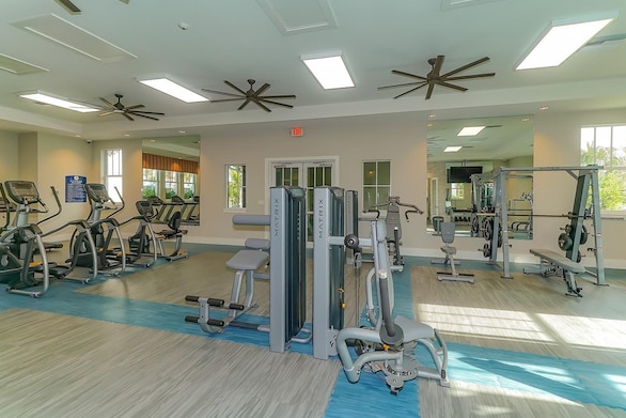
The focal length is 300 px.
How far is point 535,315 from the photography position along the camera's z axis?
337 centimetres

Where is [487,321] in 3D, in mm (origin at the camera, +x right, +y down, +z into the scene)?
(1859, 1190, 3230)

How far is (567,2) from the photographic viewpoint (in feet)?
9.36

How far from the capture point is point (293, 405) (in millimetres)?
1938

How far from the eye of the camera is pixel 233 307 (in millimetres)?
2787

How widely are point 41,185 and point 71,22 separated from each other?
22.1 feet

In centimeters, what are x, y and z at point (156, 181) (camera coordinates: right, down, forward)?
(-464, -83, 909)

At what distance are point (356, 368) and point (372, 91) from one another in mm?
4740

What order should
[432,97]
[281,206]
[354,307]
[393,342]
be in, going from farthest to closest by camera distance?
[432,97], [354,307], [281,206], [393,342]

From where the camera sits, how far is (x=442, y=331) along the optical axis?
2987 mm

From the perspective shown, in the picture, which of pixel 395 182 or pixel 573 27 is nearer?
pixel 573 27

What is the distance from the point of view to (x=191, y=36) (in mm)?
3631

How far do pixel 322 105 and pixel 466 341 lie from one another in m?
5.05

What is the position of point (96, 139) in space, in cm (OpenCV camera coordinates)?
(-629, -203, 891)

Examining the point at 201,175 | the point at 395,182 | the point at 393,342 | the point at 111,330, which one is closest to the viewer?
the point at 393,342

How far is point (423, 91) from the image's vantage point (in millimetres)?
5394

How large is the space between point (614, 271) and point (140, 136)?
11.2m

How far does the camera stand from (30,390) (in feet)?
6.90

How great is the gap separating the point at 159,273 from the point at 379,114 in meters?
5.00

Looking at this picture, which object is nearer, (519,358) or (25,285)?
(519,358)

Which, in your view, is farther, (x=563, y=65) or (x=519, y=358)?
(x=563, y=65)

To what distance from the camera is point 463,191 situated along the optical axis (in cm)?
656

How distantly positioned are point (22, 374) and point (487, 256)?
22.0 feet
